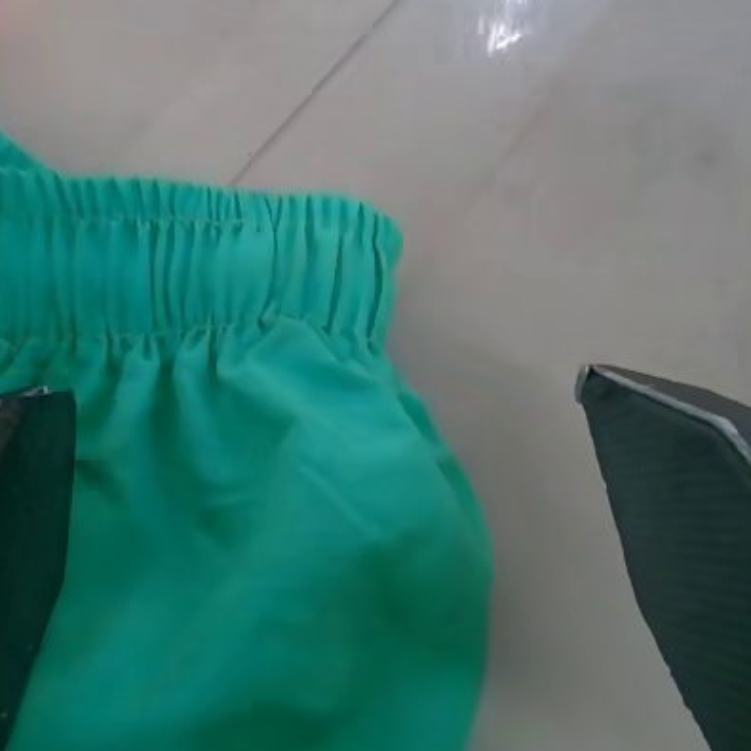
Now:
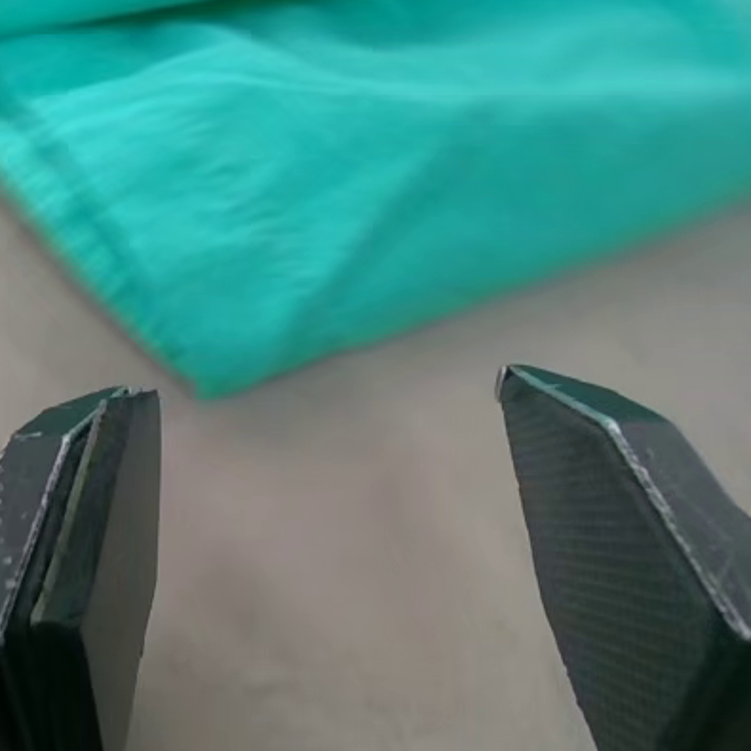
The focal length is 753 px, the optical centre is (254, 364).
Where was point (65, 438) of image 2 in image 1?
on the gripper
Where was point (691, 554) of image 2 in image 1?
on the gripper
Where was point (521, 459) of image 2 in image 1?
on the gripper
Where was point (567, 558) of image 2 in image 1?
on the gripper
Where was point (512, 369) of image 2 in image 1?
on the gripper
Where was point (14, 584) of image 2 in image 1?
on the gripper
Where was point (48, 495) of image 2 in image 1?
on the gripper
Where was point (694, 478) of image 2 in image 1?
on the gripper
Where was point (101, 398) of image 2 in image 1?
on the gripper
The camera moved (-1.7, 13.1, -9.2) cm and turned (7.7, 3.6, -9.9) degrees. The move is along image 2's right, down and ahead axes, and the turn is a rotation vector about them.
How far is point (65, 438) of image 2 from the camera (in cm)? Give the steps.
Same point in image 1: it moves with the camera, so can't triangulate
Estimated depth ≈ 7.1 cm
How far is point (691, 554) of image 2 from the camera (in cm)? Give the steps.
Same point in image 1: it moves with the camera, so can't triangulate
Estimated depth ≈ 5.9 cm
